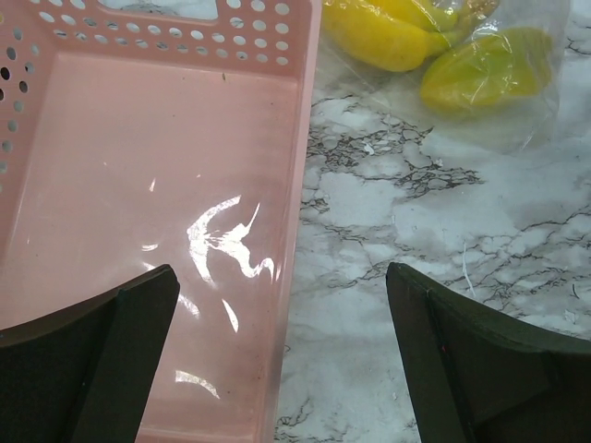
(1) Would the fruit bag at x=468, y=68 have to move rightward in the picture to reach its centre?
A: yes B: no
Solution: B
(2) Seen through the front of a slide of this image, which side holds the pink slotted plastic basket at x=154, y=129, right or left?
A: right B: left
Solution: B
